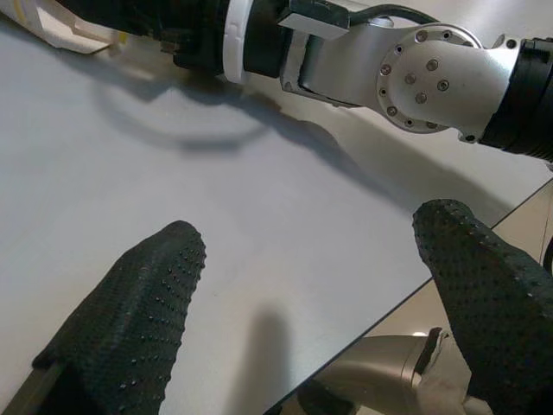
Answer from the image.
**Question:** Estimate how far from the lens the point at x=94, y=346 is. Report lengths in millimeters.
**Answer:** Approximately 56 millimeters.

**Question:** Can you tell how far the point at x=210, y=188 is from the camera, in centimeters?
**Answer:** Approximately 18.5 centimeters.

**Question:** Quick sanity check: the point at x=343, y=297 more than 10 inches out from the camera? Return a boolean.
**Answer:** False

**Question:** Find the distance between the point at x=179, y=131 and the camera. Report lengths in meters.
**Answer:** Approximately 0.202 meters.

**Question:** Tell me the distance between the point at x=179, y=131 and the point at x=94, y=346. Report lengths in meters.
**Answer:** Approximately 0.163 meters.

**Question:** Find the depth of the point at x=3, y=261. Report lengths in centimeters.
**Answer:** Approximately 13.7 centimeters.

